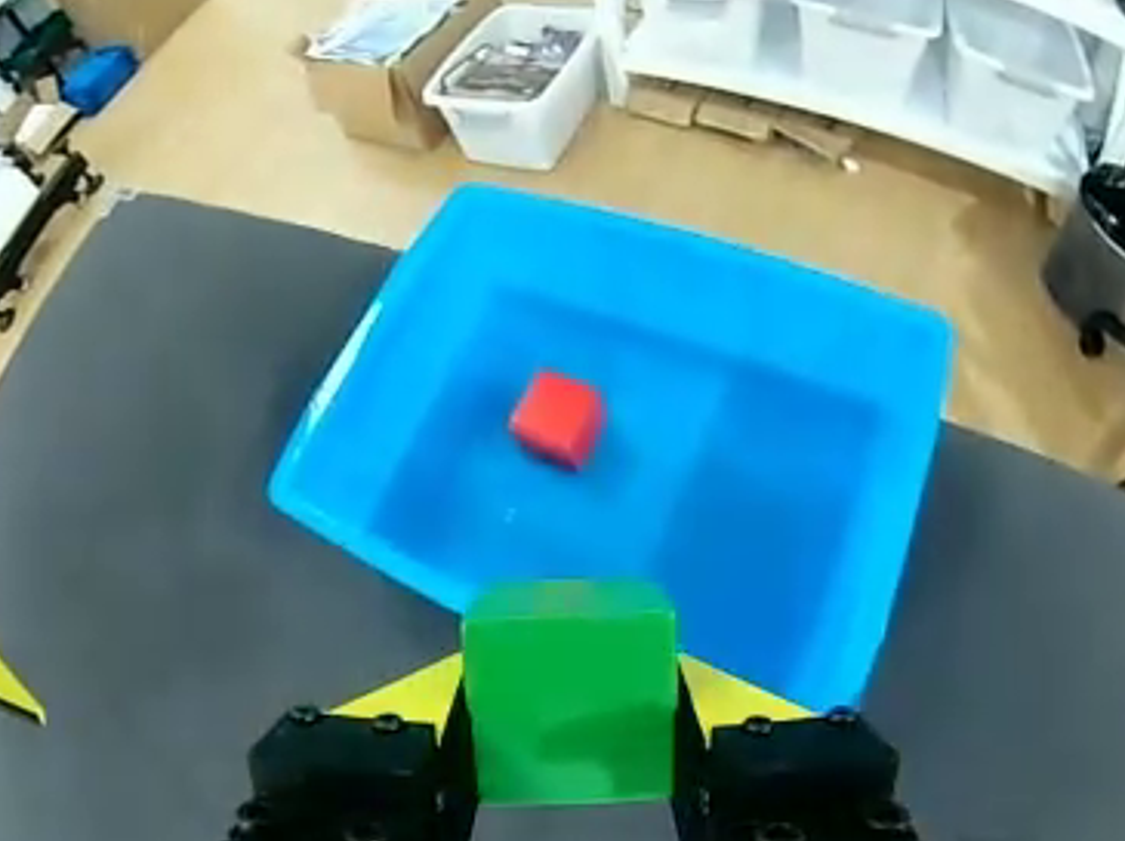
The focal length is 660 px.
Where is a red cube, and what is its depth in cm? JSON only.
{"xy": [559, 420], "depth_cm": 26.8}
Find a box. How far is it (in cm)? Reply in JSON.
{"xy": [365, 485], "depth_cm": 28.3}
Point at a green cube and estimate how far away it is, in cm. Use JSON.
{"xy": [571, 688], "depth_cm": 9.6}
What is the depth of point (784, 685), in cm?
24.1
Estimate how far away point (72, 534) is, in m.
0.308
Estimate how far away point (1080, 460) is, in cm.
95.2
